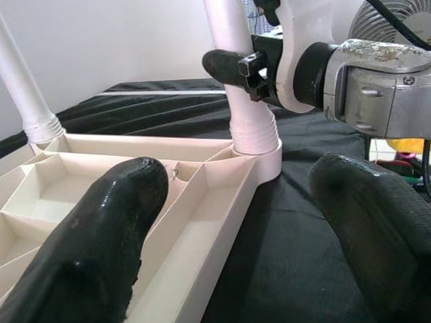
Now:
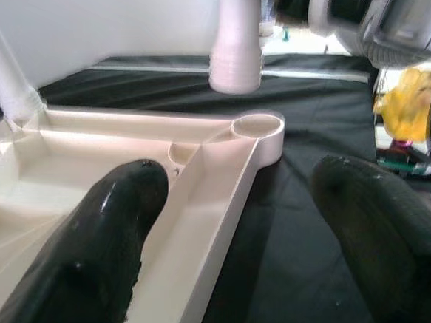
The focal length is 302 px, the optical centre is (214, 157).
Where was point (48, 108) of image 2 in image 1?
[67, 132]
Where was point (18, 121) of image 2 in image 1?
[40, 145]
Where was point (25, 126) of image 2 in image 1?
[46, 148]
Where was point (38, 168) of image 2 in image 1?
[57, 186]
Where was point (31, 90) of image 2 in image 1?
[52, 116]
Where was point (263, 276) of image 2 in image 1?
[262, 277]
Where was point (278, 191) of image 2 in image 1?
[276, 203]
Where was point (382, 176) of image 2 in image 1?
on the gripper
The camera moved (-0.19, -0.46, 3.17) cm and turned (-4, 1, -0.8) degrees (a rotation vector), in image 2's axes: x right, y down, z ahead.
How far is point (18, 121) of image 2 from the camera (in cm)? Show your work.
Same point in image 1: (40, 145)
Lens distortion: small
With the camera's turn undone = (40, 145) rotated by (4, -1, 0.8) degrees = (32, 121)
Disparity in x = 32 - 18 = 14 px
Pixels from centre = 32 - 214 = -182 px
Depth = (focal length * move right - pixels from centre * move ahead) / disparity = (302 * (-0.19) - (-182) * 3.17) / 14 = (-57.38 - (-576.94)) / 14 = 519.56 / 14 = 37.1 cm
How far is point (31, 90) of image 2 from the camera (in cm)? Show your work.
Same point in image 1: (52, 116)
Lens distortion: small
With the camera's turn undone = (52, 116) rotated by (4, -1, 0.8) degrees = (44, 91)
Disparity in x = 44 - 31 = 13 px
Pixels from centre = 44 - 214 = -170 px
Depth = (focal length * move right - pixels from centre * move ahead) / disparity = (302 * (-0.19) - (-170) * 3.17) / 13 = (-57.38 - (-538.9)) / 13 = 481.52 / 13 = 37.0 cm
